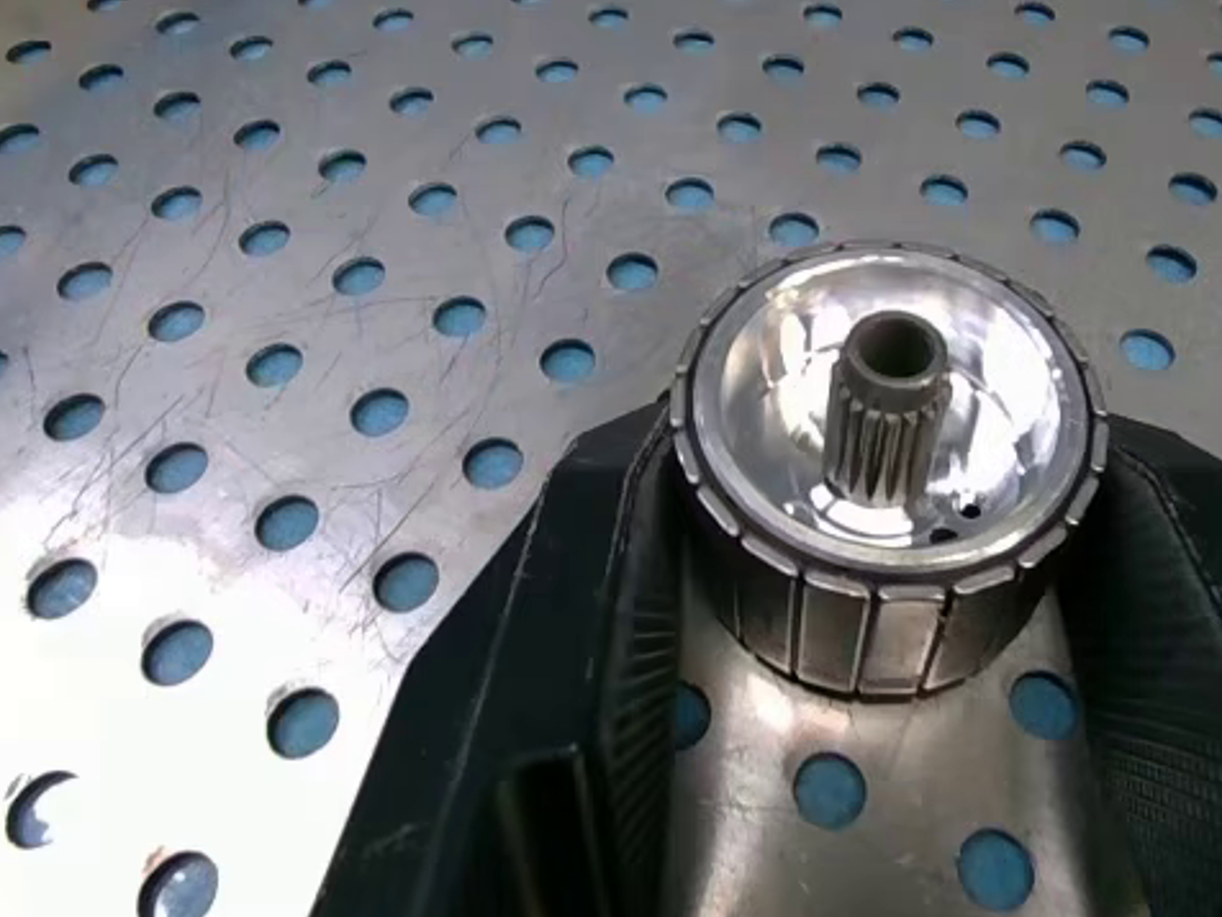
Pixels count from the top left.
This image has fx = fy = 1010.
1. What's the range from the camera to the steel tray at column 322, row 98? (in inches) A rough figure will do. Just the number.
6
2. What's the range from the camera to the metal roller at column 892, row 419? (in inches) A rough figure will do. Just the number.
3
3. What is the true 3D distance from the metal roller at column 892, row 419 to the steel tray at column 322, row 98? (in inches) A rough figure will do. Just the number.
4
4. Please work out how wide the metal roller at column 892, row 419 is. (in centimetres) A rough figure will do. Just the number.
4
